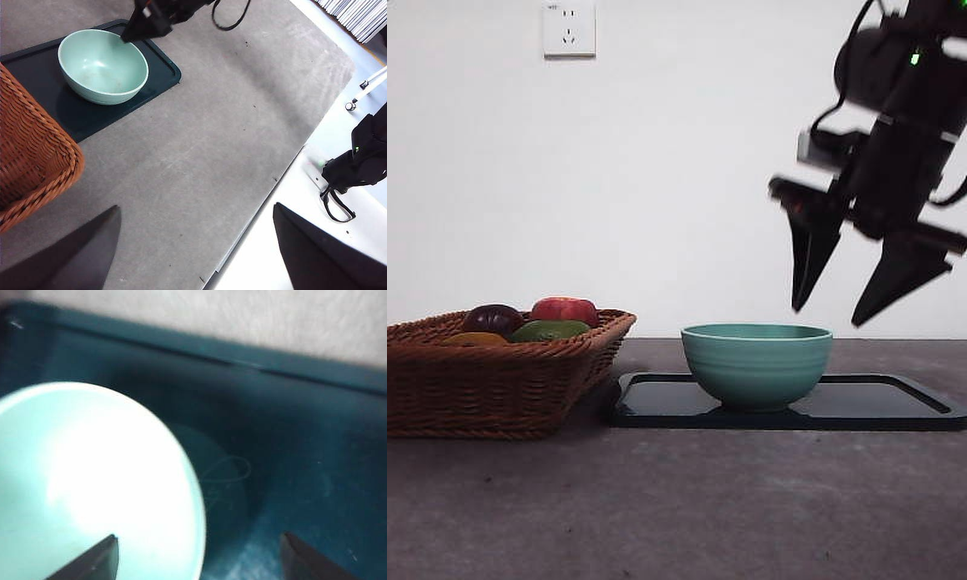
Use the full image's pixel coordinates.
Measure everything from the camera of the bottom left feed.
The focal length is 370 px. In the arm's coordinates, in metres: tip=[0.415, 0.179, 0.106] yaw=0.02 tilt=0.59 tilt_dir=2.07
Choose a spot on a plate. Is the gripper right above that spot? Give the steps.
Plate: pixel (74, 498)
Where the gripper would land: (208, 543)
Error right in the picture ≈ -0.086 m
Error up in the picture ≈ 0.017 m
Picture right, in the arm's axes = (cos(yaw), sin(yaw)) = (cos(0.02), sin(0.02)) = (1.000, 0.020)
Picture up, in the arm's axes = (-sin(yaw), cos(yaw)) = (-0.020, 1.000)
Move = error right · picture right + error up · picture up = -0.086 · (1.000, 0.020) + 0.017 · (-0.020, 1.000) = (-0.086, 0.015) m
Target = tip + move = (0.415, 0.179) + (-0.086, 0.015) = (0.329, 0.194) m
Distance to move = √((-0.086)² + 0.015²) = 0.087 m
Lined up (within 0.02 m)? 0.087 ≥ 0.02, so no
